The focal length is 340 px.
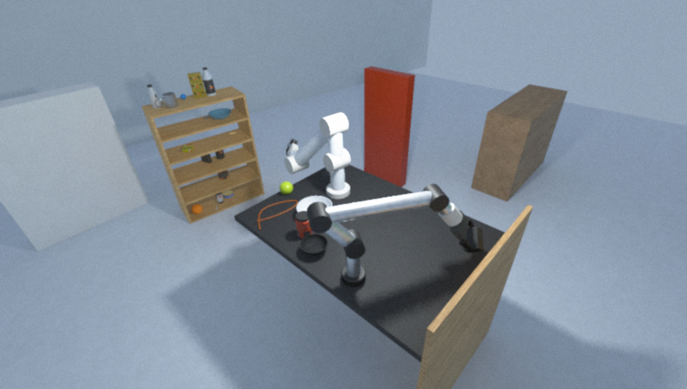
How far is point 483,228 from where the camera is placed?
1504 mm

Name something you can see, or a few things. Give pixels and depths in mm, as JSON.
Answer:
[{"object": "bowl", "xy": [313, 244], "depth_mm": 1445}, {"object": "box", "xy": [475, 239], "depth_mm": 1296}, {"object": "jar", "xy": [302, 224], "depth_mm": 1436}]

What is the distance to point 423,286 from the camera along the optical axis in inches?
49.18

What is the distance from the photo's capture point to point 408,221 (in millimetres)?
1557

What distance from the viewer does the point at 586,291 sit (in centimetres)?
202.0

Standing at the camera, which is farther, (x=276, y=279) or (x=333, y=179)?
(x=276, y=279)

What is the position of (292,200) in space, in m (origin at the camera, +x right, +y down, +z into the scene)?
(-0.260, 0.031, 1.714)

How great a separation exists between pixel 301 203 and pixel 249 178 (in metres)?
1.351

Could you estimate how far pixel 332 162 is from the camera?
5.239ft

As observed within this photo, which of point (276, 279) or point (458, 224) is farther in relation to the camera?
point (276, 279)

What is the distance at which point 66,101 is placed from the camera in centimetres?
225.8

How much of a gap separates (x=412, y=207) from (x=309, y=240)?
496mm

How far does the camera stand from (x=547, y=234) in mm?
2436

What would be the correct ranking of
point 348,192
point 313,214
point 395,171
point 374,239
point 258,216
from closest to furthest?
point 313,214
point 374,239
point 258,216
point 348,192
point 395,171

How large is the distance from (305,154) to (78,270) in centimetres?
185.1

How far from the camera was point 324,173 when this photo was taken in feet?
6.331

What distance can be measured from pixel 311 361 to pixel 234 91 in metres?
1.912

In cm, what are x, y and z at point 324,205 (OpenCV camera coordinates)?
(-6.2, 3.5, 109.9)
